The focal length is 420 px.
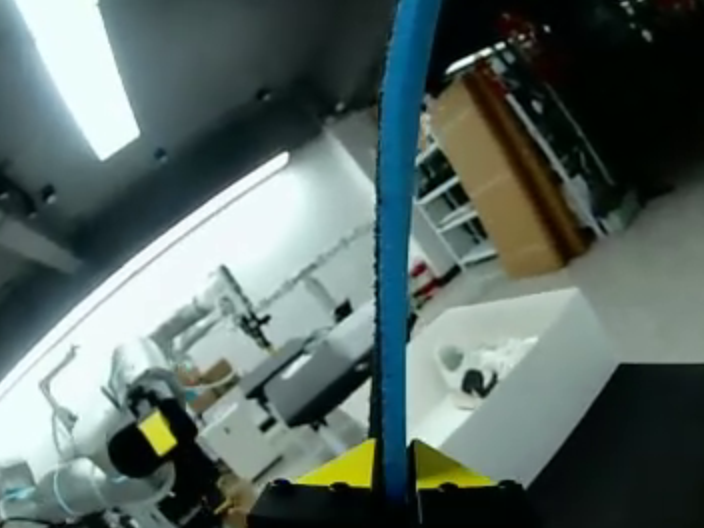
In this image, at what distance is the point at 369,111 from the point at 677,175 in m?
3.808

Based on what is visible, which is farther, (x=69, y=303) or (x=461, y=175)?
(x=69, y=303)

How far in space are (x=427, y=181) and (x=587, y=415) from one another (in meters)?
4.799

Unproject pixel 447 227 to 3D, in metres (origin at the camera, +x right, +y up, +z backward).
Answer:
(1.123, 0.449, -4.955)

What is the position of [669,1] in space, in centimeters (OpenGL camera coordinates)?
(248.8, 225.4, -223.3)

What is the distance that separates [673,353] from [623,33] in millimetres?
3001

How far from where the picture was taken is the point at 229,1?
2903 millimetres

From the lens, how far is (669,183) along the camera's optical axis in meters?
2.842

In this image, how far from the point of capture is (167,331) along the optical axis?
5.017 ft

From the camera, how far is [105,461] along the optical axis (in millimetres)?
498

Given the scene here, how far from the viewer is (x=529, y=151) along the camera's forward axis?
312.6cm

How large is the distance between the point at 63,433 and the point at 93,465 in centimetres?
149.4

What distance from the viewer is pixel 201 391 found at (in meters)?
4.009

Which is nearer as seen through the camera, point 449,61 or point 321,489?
point 321,489

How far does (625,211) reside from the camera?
2.869m

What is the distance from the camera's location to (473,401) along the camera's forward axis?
68.3 cm

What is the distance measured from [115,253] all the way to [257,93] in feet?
8.304

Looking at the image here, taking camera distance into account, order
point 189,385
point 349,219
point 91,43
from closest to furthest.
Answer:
point 91,43, point 189,385, point 349,219

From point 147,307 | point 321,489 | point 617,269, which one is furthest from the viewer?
point 147,307

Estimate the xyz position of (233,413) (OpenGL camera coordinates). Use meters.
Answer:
(-1.104, -1.325, -3.575)

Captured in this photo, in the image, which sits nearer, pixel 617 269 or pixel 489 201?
pixel 617 269

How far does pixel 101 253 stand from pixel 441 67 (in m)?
4.651

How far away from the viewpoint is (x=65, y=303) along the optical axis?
4.188 metres
